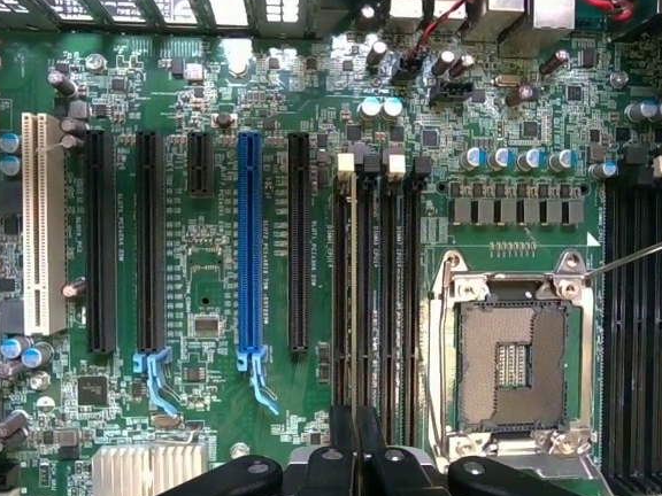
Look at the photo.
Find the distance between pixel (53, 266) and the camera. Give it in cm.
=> Pixel (53, 266) sits 17.6 centimeters from the camera.
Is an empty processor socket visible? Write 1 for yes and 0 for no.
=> 1
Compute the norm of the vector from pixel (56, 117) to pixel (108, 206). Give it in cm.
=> Pixel (56, 117) and pixel (108, 206) are 4.3 centimeters apart.
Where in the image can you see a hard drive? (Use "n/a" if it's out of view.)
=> n/a
